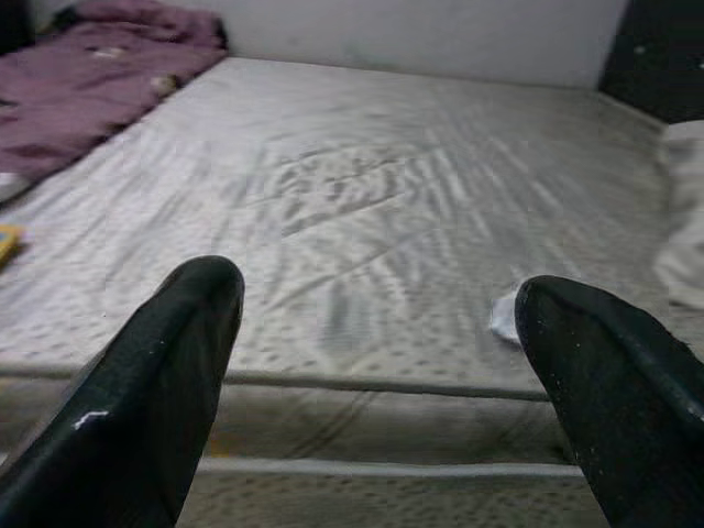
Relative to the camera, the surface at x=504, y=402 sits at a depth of 14.3 in.
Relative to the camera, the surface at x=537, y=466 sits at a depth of 14.7 in.
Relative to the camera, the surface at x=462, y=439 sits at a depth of 14.2 in.
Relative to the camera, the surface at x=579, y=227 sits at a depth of 24.8 in.
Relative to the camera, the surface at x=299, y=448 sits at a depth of 13.8 in.
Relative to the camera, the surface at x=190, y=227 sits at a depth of 21.0 in.
